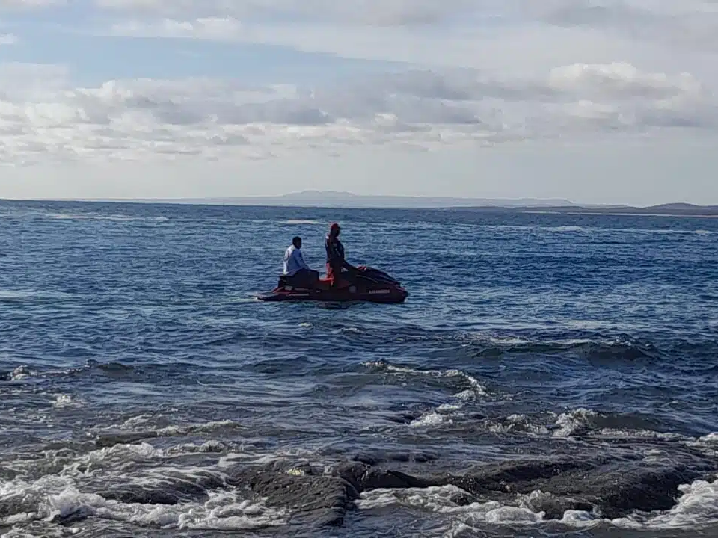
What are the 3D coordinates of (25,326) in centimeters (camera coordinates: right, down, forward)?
(-736, 128, 2333)

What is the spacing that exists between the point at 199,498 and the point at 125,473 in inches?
48.7

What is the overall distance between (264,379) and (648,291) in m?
19.7

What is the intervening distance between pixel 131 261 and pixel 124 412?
29.4m

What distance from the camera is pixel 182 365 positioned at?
1901 centimetres

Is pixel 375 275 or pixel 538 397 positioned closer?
pixel 538 397

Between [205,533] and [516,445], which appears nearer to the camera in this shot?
[205,533]

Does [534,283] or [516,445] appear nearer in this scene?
[516,445]

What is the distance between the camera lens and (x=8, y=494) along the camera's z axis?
11202 mm

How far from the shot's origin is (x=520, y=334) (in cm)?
2351

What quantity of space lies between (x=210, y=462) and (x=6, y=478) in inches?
89.8

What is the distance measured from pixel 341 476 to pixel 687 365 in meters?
10.6

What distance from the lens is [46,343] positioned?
2117 centimetres

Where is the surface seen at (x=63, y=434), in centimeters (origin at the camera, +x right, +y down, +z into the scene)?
(-385, 216, 1379)

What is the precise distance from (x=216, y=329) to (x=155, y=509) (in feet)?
42.2

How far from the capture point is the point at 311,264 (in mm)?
47586

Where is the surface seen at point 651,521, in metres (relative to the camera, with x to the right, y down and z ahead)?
(3.04, 2.63, 10.81)

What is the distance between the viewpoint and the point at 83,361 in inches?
757

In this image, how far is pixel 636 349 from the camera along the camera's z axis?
21.3 metres

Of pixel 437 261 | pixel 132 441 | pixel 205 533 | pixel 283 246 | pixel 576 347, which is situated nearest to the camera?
pixel 205 533

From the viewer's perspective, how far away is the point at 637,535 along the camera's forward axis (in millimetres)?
10367

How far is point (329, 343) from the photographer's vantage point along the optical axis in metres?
21.9

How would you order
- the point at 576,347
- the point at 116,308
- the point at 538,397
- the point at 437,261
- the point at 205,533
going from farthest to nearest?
1. the point at 437,261
2. the point at 116,308
3. the point at 576,347
4. the point at 538,397
5. the point at 205,533
